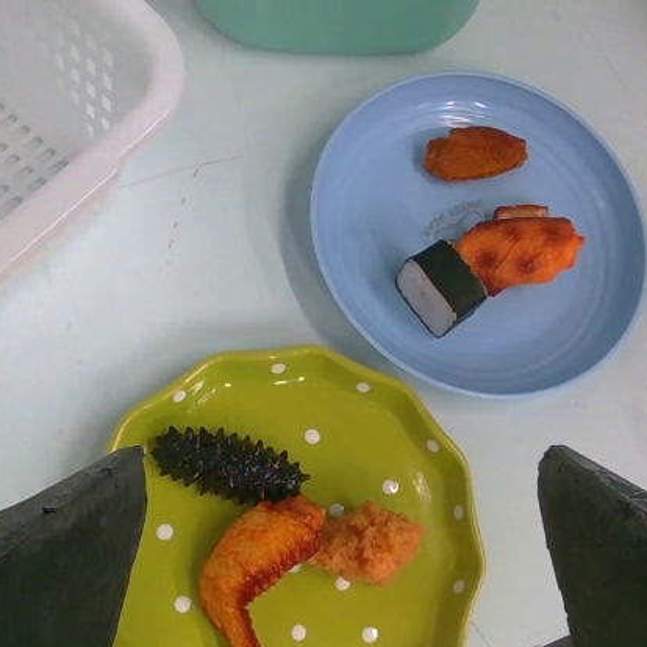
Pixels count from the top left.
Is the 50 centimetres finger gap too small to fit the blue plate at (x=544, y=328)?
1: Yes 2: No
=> 2: No
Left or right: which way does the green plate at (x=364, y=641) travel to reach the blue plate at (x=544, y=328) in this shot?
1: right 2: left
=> 1: right
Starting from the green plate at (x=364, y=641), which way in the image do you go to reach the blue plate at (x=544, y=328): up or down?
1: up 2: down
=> 1: up
